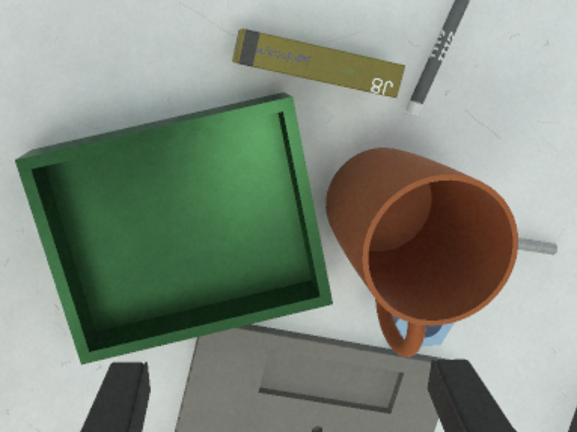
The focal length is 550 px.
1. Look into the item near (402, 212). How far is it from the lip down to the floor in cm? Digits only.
9.5
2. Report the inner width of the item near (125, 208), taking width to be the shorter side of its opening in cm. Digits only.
12.5
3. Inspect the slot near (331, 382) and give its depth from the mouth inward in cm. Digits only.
0.7
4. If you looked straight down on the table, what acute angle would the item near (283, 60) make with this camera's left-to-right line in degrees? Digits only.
14
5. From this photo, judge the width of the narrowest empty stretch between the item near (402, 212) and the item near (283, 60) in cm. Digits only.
3.4
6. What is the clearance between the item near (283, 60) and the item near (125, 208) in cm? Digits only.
1.2
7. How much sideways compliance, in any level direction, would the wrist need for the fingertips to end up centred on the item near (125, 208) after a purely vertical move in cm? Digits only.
4.6
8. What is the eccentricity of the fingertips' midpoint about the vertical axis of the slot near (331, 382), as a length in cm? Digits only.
17.4
